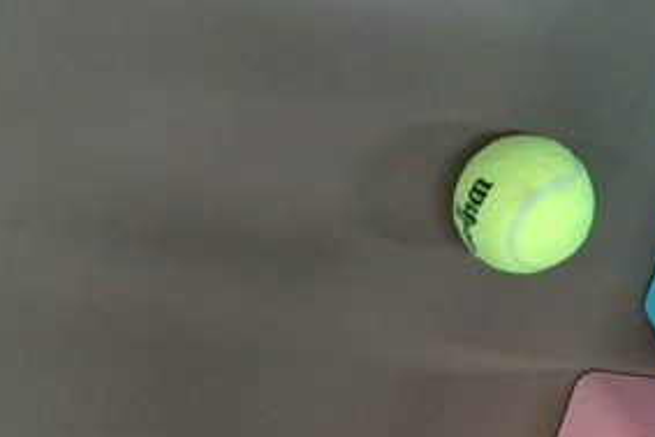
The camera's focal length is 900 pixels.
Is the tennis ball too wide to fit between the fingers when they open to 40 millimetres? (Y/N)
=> Y
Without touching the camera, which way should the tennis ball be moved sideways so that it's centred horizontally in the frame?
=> left
